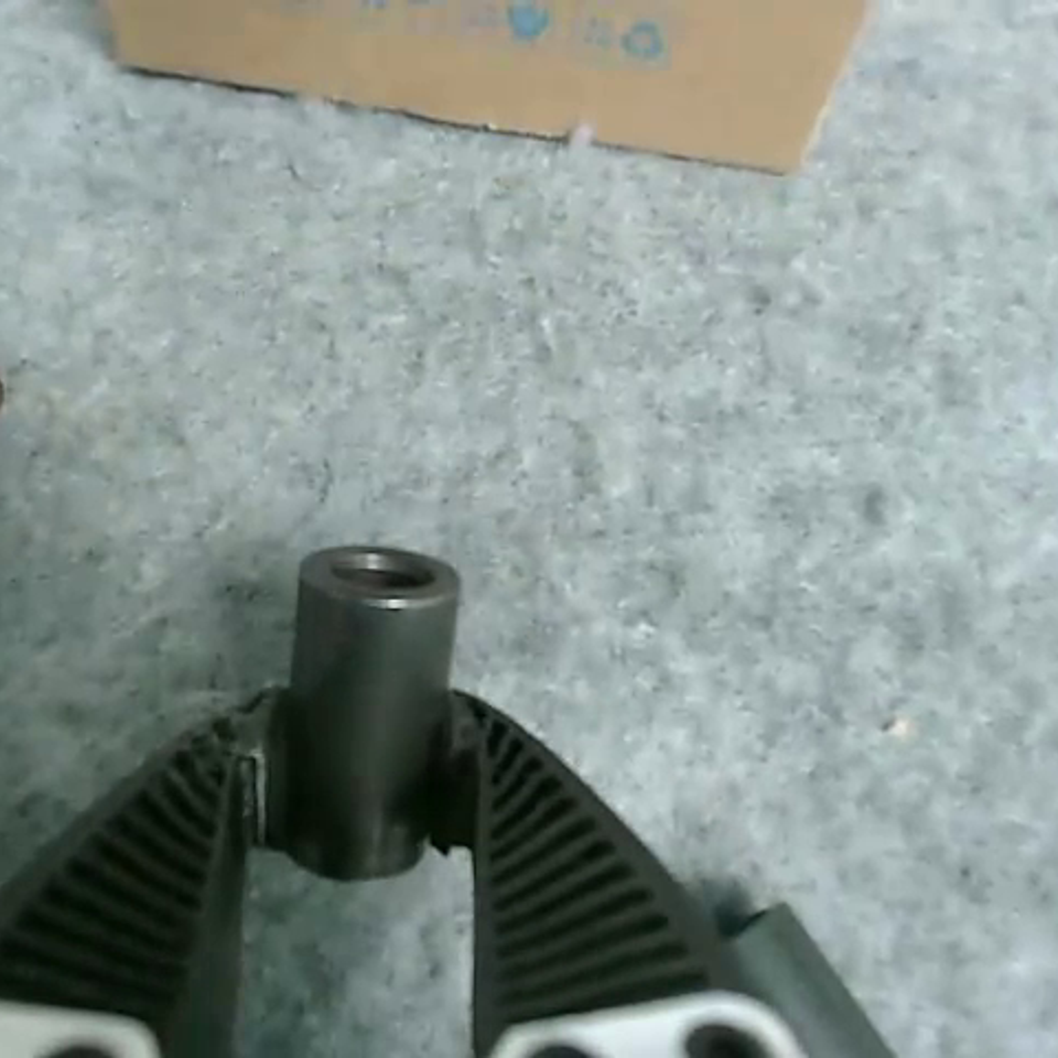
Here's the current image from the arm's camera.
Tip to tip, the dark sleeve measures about 4 centimeters.
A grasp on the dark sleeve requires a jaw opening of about 2 centimeters.
